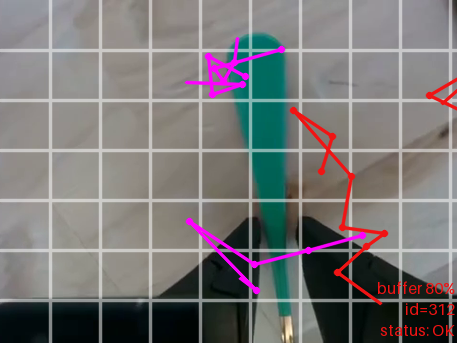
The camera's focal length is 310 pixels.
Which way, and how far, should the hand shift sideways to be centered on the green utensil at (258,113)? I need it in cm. Left 0.7 cm
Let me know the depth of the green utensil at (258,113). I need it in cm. 9.5 cm
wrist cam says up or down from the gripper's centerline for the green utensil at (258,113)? Up
